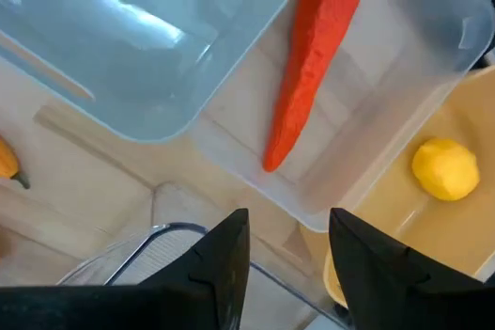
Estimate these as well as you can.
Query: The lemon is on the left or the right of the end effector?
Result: Right
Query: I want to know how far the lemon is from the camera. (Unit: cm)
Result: ~26.4 cm
